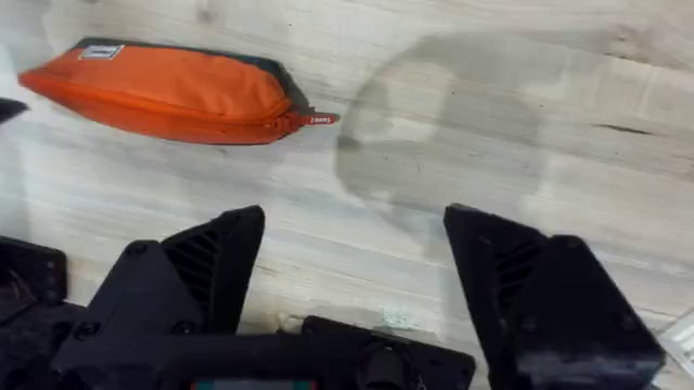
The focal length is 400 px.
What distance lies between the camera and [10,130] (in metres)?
0.436

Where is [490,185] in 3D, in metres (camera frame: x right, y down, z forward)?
(0.137, -0.004, 0.392)

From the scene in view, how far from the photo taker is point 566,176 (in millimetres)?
380

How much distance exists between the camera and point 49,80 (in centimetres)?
31.5

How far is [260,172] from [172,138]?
9.7 cm

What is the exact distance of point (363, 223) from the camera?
419mm

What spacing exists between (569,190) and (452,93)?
148 millimetres

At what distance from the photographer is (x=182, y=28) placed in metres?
0.384

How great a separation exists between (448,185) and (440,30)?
0.146 metres

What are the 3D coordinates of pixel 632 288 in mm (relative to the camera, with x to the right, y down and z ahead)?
(287, 102, 405)

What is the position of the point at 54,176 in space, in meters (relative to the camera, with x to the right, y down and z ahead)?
(-0.335, -0.015, 0.446)

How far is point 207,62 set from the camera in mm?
337

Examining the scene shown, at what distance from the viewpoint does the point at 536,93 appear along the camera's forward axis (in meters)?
0.363

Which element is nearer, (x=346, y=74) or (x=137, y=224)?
(x=346, y=74)

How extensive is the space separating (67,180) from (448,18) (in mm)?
440

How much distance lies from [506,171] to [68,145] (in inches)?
18.26

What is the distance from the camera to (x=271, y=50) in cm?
38.0

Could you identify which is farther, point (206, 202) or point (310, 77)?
point (206, 202)

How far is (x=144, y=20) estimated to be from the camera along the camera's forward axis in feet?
1.265

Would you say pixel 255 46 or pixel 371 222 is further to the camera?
pixel 371 222

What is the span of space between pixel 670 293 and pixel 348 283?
0.329 meters
